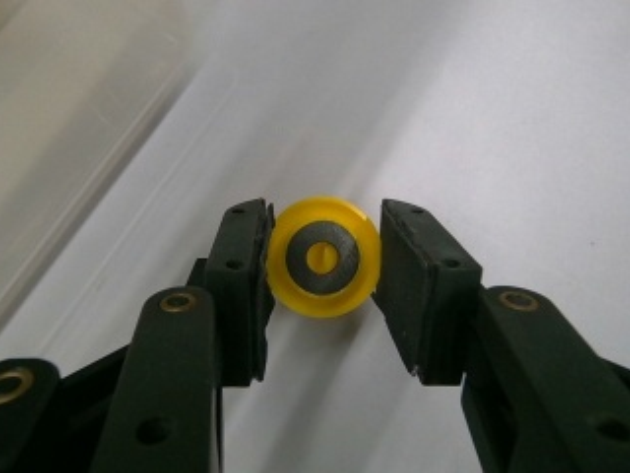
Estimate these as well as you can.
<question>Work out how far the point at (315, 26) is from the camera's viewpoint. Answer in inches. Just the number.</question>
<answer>5.7</answer>
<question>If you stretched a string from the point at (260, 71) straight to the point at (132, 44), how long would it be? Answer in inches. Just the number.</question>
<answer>1.7</answer>
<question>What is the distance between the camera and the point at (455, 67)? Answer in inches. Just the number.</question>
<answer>5.6</answer>
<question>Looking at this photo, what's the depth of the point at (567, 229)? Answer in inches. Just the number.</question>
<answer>5.2</answer>
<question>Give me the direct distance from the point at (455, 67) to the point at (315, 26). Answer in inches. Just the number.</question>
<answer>1.9</answer>
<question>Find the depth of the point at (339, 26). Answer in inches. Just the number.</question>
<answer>5.7</answer>
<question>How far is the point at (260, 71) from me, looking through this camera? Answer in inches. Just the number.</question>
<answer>5.5</answer>
